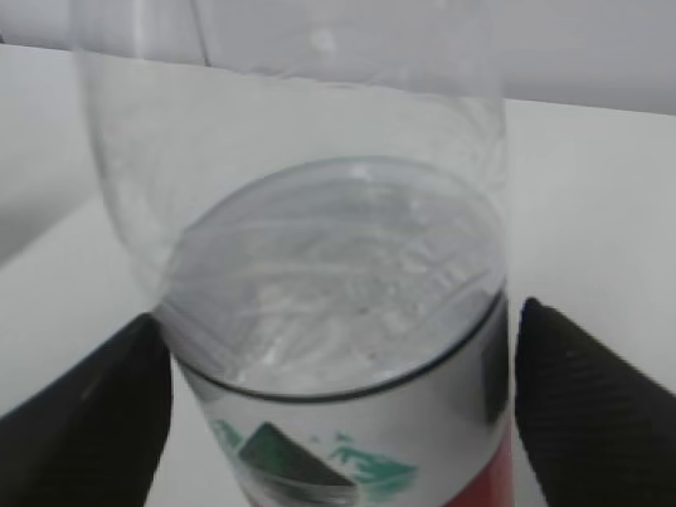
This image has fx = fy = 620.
the point at 473,408 z distance from camera (mm): 106
the point at 203,174 z distance from camera (mm): 390
the point at 667,462 z distance from camera (mm): 74
the point at 91,412 z distance from camera (mm): 85
